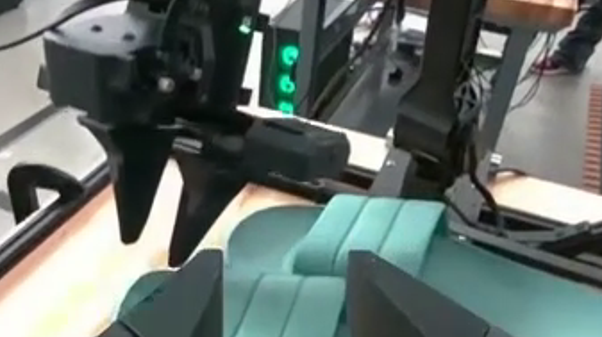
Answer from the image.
Q1. What depth does the camera see the surface at (x=174, y=336) at? [cm] No need to be exact. Just the number.
A1. 7

Q2. Need the farther of the surface at (x=543, y=79) and the surface at (x=279, y=91) from the camera.
A2. surface at (x=543, y=79)

Q3. does the surface at (x=565, y=255) sit further than 40 cm away from the lens
A3. Yes

Q4. Straight-line distance, the surface at (x=174, y=336) to the surface at (x=443, y=311)? [cm] No need to be exact. Just the number.
A4. 4

